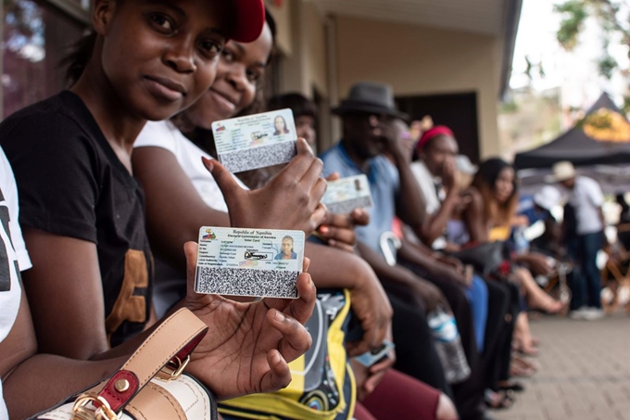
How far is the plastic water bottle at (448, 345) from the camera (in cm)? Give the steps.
Edge pixels: (437, 308), (459, 382)
Real size ≈ 39.7 cm
Apparent size = sqrt((459 - 437)^2 + (382 - 308)^2) = 77 px
Focal length ≈ 660 px
Depth = focal length * real size / apparent size = 660 * 39.7 / 77 = 340.3 cm
